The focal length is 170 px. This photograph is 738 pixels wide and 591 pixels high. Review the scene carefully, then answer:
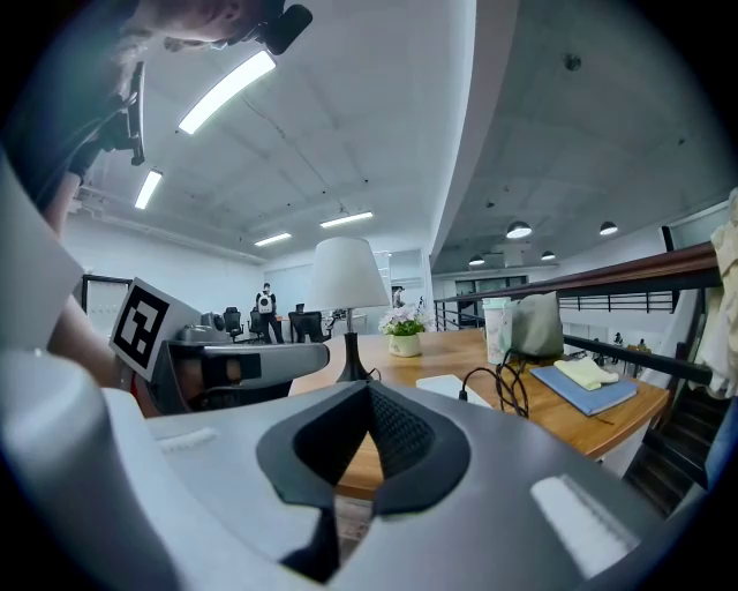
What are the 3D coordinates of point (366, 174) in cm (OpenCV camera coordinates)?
(-8.4, -247.4, 317.0)

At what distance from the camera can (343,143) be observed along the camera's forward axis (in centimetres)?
236.4

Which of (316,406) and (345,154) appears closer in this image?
(316,406)

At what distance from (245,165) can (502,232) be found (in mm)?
7049

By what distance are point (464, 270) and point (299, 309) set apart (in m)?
5.438

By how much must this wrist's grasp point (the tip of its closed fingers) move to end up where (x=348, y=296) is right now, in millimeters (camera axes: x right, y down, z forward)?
(-35, -51, 233)

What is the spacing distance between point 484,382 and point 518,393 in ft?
0.276

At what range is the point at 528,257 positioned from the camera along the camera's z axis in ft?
15.750

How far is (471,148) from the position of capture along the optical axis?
103.5cm

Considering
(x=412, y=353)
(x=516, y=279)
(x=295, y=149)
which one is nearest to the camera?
(x=412, y=353)

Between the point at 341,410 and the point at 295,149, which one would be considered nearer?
the point at 341,410

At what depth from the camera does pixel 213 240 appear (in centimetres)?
355.5

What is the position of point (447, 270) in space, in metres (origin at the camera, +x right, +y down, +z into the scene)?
(2.706, -0.850, 5.737)

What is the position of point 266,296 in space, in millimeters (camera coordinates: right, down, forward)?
(-2192, 21, 3387)

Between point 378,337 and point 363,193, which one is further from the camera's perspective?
point 363,193

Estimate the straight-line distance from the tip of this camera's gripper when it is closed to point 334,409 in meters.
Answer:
0.033

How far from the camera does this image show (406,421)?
7.2 centimetres

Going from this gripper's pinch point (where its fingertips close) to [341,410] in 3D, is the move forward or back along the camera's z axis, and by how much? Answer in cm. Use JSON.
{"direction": "back", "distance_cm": 2.7}

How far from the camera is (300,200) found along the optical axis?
378.8 cm

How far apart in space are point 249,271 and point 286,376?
6.437 m

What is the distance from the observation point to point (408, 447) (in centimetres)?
6.8

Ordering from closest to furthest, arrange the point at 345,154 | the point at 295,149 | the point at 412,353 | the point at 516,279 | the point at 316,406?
the point at 316,406 < the point at 412,353 < the point at 295,149 < the point at 345,154 < the point at 516,279

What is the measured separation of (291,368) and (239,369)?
1.56 inches

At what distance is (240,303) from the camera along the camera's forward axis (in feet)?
15.211

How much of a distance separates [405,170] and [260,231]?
4524 mm

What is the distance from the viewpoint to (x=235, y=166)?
2.324m

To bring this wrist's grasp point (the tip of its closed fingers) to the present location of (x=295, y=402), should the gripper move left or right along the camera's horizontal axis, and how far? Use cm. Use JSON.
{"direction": "left", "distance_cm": 2.8}
